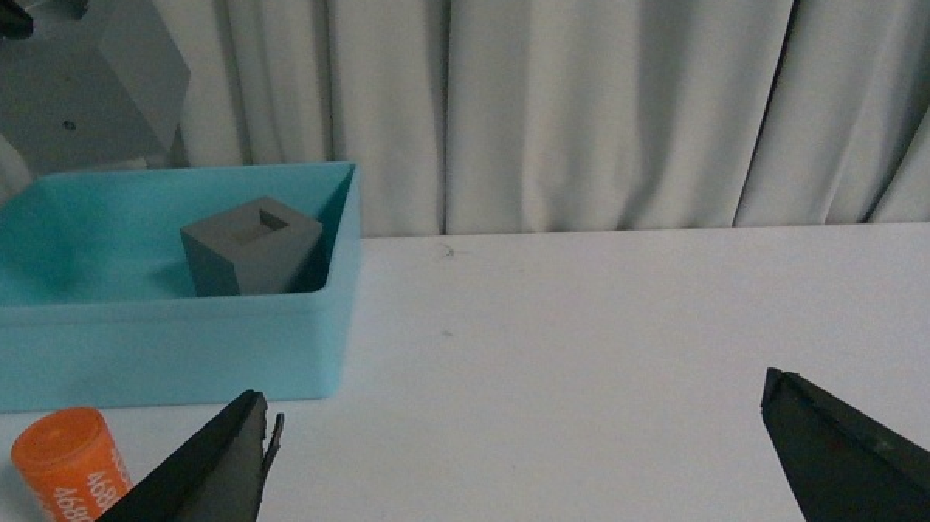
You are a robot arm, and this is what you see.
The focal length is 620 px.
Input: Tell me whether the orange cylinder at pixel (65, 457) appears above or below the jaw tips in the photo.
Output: Below.
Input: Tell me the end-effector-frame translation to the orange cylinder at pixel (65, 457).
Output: 0.209 m left / 0.186 m down / 0.152 m forward.
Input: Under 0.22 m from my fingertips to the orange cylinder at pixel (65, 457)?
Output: Nope.
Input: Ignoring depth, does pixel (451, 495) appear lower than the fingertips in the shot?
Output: Yep.
